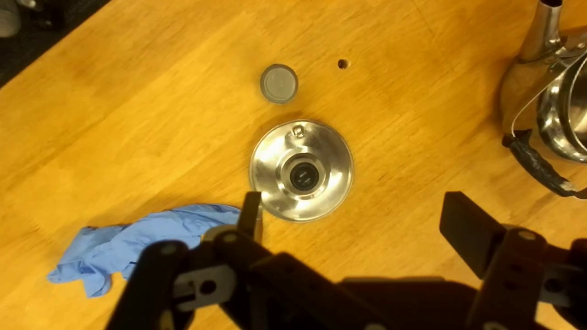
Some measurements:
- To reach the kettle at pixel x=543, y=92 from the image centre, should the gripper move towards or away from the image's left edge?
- away from
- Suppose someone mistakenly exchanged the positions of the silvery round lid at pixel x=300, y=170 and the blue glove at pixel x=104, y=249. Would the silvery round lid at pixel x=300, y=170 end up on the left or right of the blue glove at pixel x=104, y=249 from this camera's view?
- left
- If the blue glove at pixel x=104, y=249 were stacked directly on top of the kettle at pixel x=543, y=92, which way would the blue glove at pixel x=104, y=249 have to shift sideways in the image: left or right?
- right
